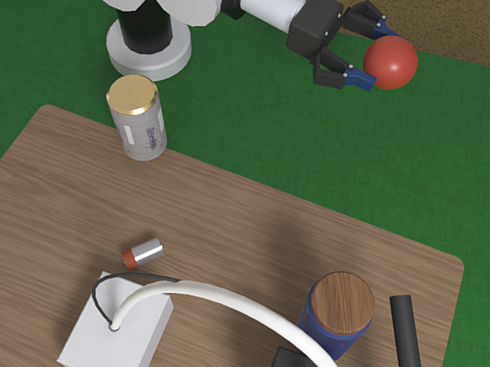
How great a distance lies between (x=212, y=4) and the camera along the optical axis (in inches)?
26.21

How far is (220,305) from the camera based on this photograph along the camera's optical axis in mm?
678

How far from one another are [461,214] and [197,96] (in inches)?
16.91

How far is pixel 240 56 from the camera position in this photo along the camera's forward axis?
0.880 metres

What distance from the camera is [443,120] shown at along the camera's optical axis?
0.826 m

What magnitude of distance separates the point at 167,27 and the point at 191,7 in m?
0.130

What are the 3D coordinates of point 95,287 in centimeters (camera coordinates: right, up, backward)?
(-13.3, -9.3, -47.2)

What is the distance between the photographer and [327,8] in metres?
0.655

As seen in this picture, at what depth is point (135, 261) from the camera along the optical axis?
0.681 meters

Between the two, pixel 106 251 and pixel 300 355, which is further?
pixel 106 251

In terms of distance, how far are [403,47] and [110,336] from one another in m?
0.476

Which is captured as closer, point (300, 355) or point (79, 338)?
point (300, 355)

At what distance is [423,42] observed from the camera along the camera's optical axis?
5.784 feet

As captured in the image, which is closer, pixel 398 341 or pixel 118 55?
pixel 398 341

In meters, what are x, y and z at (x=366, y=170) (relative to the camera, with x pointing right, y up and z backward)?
(0.178, 0.019, -0.779)

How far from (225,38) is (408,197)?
400 millimetres

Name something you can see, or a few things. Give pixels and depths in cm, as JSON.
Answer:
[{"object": "jar", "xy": [337, 312], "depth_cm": 52.3}]

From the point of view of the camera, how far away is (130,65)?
0.821m
